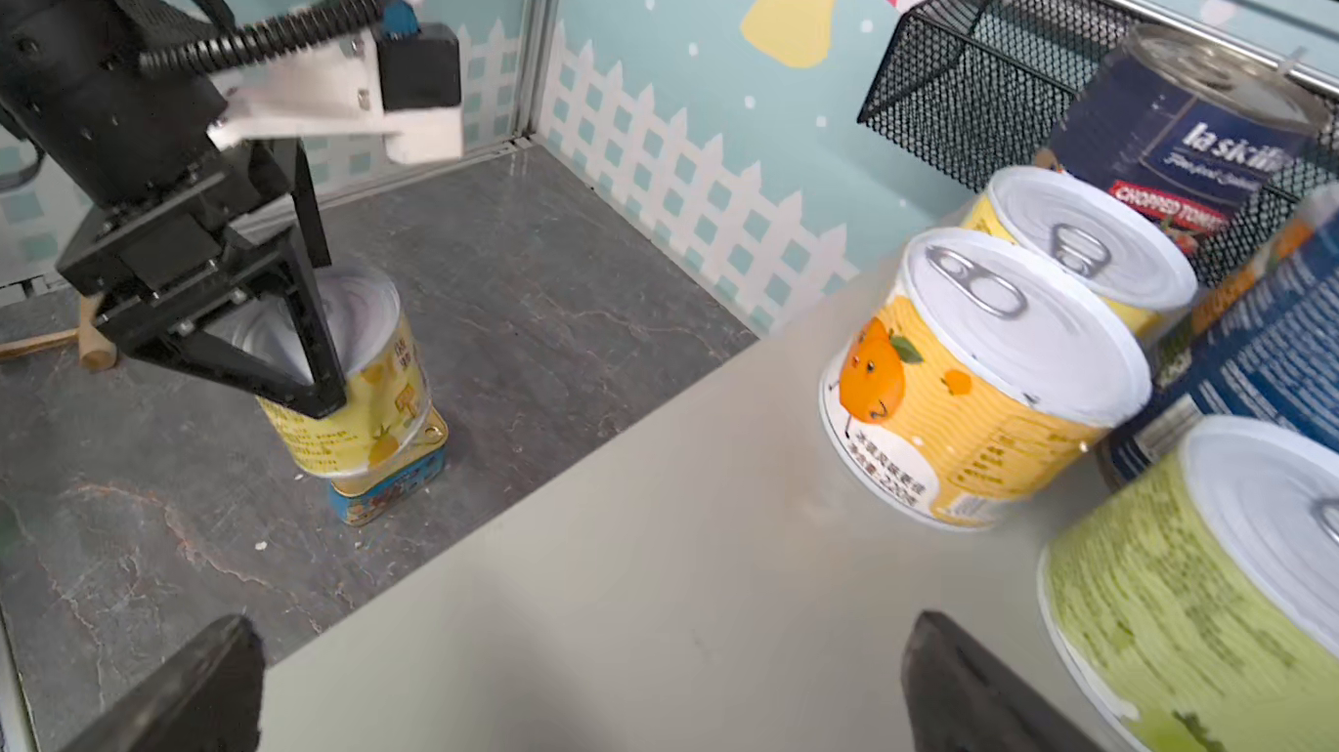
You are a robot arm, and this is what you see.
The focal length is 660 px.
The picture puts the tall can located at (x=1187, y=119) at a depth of 252 millimeters.
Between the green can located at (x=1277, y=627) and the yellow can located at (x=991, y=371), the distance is 75 millimeters.
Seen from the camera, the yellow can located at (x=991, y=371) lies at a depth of 181 millimeters.
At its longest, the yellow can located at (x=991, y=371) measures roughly 93 millimeters.
